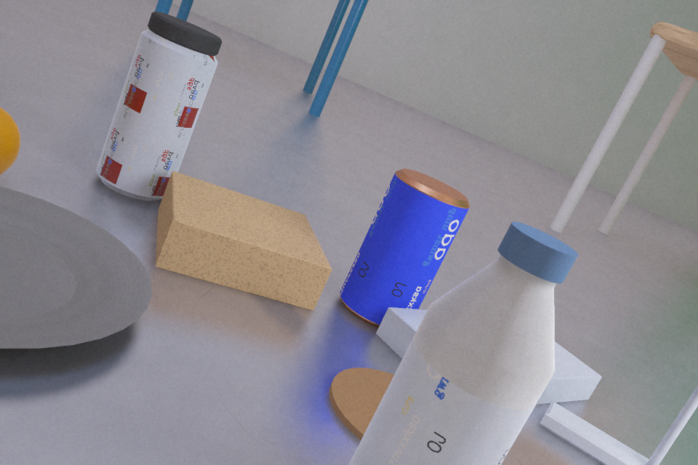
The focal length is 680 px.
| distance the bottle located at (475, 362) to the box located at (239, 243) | 26.1 centimeters |
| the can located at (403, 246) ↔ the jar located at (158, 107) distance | 23.3 centimeters |
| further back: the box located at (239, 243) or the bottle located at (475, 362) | the box |
